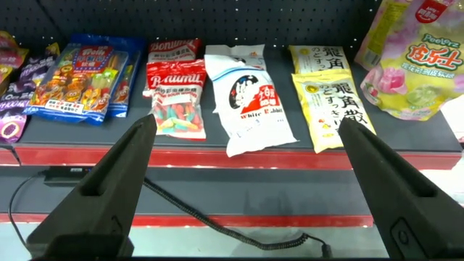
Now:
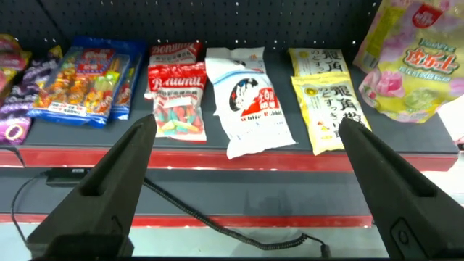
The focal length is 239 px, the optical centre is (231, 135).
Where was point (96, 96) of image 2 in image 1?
[94, 93]
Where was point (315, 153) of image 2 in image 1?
[316, 151]
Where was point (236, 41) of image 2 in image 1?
[236, 38]
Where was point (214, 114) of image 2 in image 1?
[214, 111]
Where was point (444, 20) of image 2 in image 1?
[447, 15]
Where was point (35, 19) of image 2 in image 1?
[32, 15]
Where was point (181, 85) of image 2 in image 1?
[180, 82]
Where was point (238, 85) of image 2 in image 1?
[238, 82]
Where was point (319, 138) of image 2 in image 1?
[320, 135]
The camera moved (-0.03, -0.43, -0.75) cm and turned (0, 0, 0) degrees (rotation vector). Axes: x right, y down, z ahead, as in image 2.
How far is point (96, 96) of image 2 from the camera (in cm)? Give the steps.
Same point in image 1: (94, 93)
Lens distortion: small
Without the rotation = (94, 93) rotated by (0, 0, 0) degrees = (94, 93)
Parallax in y = 93 - 96 = -3 px, too small to triangulate
Depth ≈ 47.5 cm
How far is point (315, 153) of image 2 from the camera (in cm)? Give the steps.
Same point in image 1: (316, 151)
Lens distortion: small
Without the rotation = (316, 151) rotated by (0, 0, 0) degrees = (316, 151)
Parallax in y = 151 - 153 = -2 px, too small to triangulate
Depth ≈ 44.5 cm
